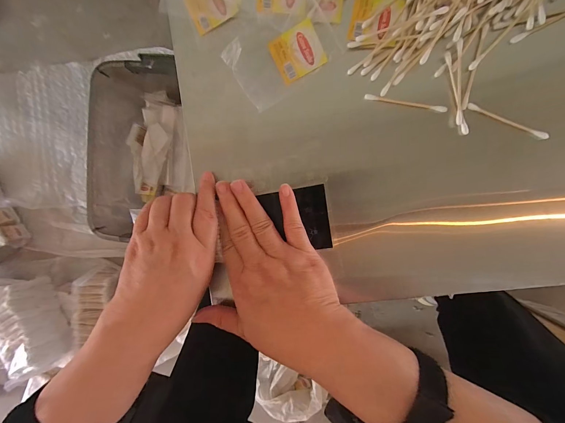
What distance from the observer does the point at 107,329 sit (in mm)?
214

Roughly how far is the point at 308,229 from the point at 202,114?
154mm

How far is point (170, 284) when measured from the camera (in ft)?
0.74

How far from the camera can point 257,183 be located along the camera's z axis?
268 mm

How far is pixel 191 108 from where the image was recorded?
0.27 meters

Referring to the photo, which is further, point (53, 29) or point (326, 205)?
point (53, 29)

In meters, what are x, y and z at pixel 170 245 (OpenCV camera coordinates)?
(-0.095, 0.029, 0.232)

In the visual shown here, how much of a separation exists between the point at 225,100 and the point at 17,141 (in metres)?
0.84

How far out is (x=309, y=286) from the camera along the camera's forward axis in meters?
0.23

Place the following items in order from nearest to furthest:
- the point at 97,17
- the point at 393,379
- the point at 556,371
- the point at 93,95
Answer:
the point at 393,379
the point at 556,371
the point at 93,95
the point at 97,17

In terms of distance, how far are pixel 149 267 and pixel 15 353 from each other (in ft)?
2.17

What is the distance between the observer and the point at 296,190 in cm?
26.4

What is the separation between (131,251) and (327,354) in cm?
18.5

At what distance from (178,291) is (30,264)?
2.928 ft

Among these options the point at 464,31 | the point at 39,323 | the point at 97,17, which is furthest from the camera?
the point at 97,17

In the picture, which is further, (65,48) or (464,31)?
(65,48)

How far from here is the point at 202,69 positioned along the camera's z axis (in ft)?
0.87

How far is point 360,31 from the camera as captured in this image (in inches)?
9.65

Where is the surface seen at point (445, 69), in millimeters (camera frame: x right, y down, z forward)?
(143, -125, 239)

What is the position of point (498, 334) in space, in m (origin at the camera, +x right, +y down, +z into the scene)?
(0.273, 0.155, 0.346)

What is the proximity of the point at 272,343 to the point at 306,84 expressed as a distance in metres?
0.23

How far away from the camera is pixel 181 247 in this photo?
0.23 meters

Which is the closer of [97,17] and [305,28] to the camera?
[305,28]
